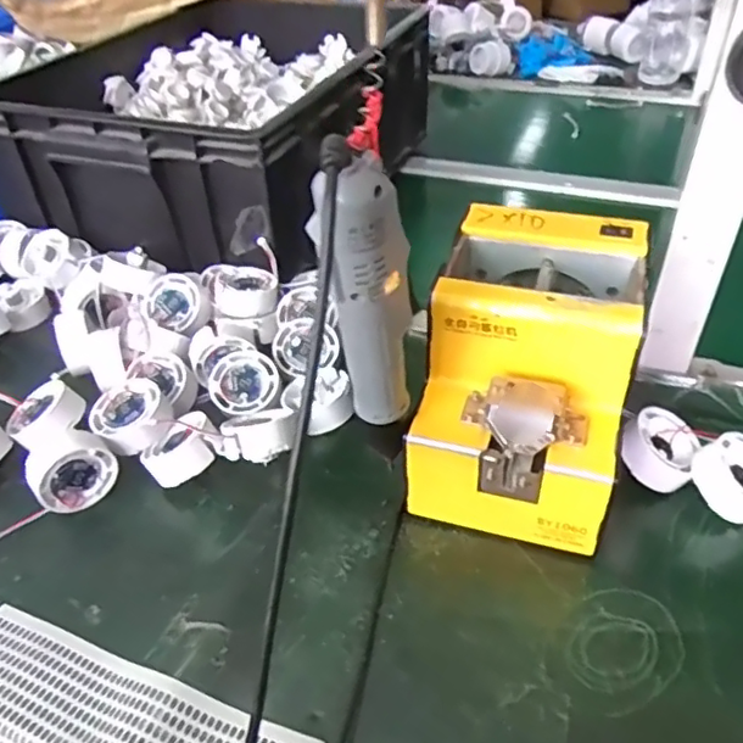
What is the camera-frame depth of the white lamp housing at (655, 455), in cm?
48.2
